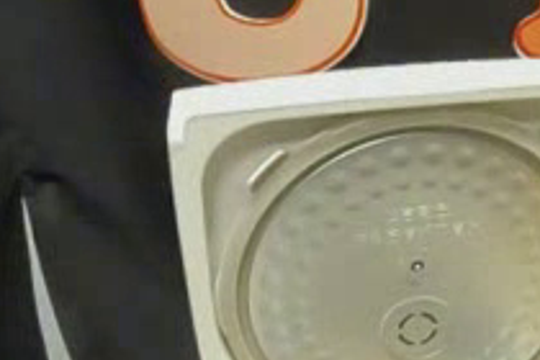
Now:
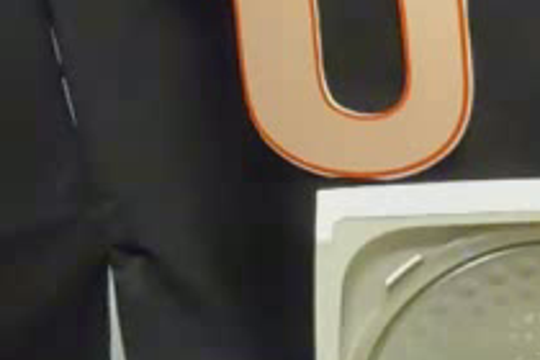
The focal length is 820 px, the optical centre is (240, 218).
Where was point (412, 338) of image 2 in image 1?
[285, 239]
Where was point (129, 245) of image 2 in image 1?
[39, 172]
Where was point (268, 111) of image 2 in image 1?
[164, 24]
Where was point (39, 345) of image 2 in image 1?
out of view
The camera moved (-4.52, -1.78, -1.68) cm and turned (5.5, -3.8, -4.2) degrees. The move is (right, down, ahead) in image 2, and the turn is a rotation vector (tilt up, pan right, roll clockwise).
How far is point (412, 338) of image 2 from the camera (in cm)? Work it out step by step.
Same point in image 1: (285, 239)
Lens distortion: too large to triangulate
Estimated depth ≈ 44.2 cm
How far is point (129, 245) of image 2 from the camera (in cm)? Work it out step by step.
Same point in image 1: (39, 172)
Lens distortion: too large to triangulate
Estimated depth ≈ 116.8 cm
